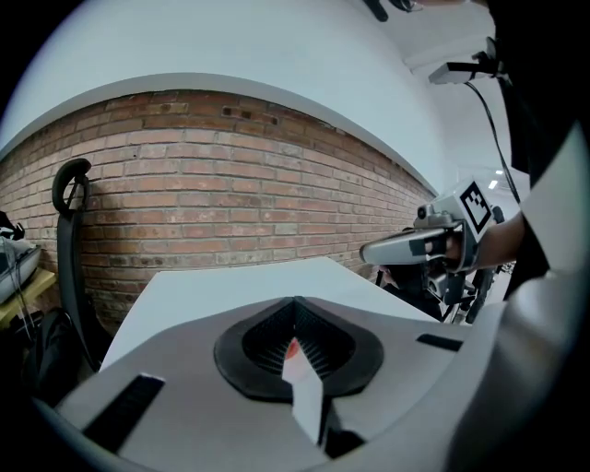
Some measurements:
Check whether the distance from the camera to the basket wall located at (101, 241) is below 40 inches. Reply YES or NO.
not in view

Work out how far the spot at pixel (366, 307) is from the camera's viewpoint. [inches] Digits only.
14.1

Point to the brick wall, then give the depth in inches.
(231, 185), 18.7 inches

